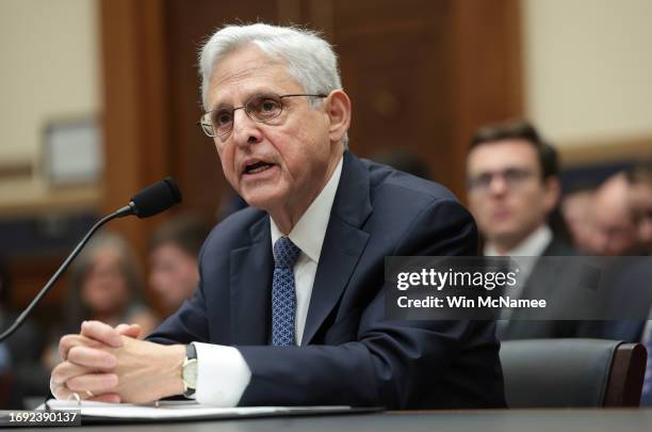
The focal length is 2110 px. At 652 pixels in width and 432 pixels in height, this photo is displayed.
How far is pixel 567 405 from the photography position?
3.76 metres

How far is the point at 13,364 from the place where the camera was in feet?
25.2

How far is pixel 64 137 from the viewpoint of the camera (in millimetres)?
11180

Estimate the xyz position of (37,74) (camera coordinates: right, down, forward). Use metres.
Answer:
(-1.57, -0.77, 11.48)

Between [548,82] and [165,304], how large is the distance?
1.96 meters

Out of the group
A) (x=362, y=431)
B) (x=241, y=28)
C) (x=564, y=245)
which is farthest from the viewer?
(x=564, y=245)

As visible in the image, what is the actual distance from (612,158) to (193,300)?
15.6 ft

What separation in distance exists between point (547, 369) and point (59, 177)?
766 cm

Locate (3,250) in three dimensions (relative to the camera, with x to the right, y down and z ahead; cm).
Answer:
(-176, 19, 1148)

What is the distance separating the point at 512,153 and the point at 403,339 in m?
3.29

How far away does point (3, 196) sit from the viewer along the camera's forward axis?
11.5 metres

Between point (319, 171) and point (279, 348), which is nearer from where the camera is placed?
point (279, 348)

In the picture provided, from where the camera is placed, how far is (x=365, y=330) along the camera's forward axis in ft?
11.9

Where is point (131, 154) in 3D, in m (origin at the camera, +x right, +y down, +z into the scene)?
(-0.98, -0.31, 10.67)

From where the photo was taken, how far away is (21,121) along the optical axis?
1154 centimetres

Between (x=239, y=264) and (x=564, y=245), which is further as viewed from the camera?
(x=564, y=245)

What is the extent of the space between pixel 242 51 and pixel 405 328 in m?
0.77

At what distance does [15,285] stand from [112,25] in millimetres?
1535

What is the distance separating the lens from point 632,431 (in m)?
2.26

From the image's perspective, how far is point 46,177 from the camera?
448 inches

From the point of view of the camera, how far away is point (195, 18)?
412 inches

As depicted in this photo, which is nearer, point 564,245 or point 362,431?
point 362,431

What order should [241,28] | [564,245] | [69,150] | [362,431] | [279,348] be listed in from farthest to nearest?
[69,150] > [564,245] > [241,28] > [279,348] > [362,431]
